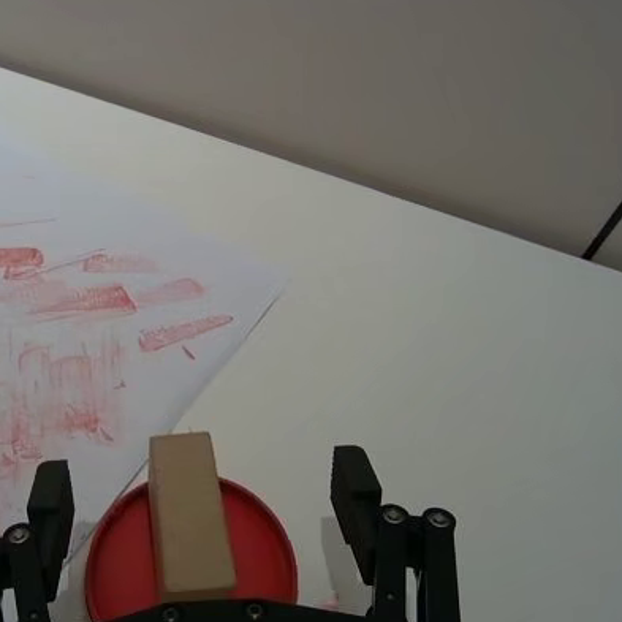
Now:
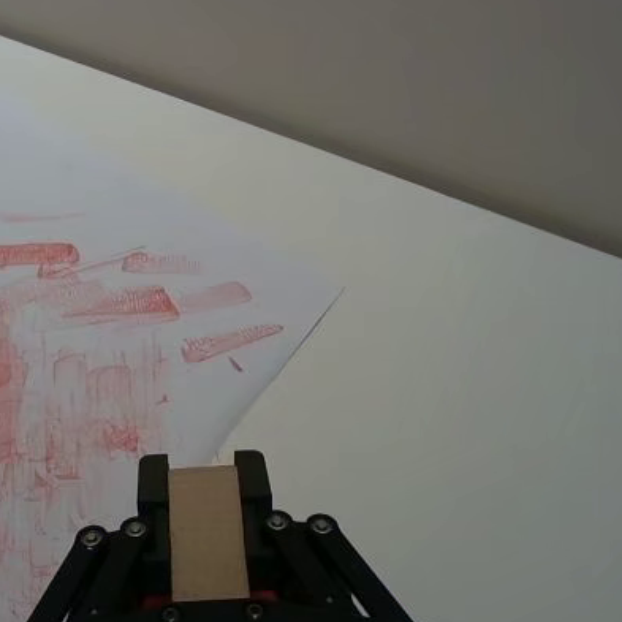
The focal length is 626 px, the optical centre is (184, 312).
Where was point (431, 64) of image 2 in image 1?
[363, 73]
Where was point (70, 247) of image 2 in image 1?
[34, 251]
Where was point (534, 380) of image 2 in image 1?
[463, 358]
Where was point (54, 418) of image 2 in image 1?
[20, 405]
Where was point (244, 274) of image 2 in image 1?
[197, 270]
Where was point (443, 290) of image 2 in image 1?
[381, 279]
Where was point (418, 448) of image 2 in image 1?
[356, 422]
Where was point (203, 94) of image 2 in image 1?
[159, 106]
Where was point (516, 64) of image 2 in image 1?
[437, 71]
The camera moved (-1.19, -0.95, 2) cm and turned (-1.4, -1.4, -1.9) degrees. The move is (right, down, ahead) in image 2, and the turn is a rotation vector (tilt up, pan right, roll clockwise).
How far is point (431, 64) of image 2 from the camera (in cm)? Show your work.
Match in image 1: (363, 73)
Lens distortion: small
With the camera's turn undone = (363, 73) rotated by (1.4, 1.4, 1.9) degrees = (390, 60)
Disparity in x = 390 − 431 = -41 px
Pixels from centre = 390 − 184 = 206 px
Depth = (focal length × move right − pixels from centre × move ahead) / disparity = (626 × (-1.19) − 206 × 2) / (-41) = (-744.94 − 412) / (-41) = -1156.94 / (-41) = 28.2 cm
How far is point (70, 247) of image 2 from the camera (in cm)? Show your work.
Match in image 1: (34, 251)
Lens distortion: small
With the camera's turn undone = (34, 251) rotated by (1.4, 1.4, 1.9) degrees = (52, 231)
Disparity in x = 52 − 70 = -18 px
Pixels from centre = 52 − 184 = -132 px
Depth = (focal length × move right − pixels from centre × move ahead) / disparity = (626 × (-1.19) − (-132) × 2) / (-18) = (-744.94 − (-264)) / (-18) = -480.94 / (-18) = 26.7 cm
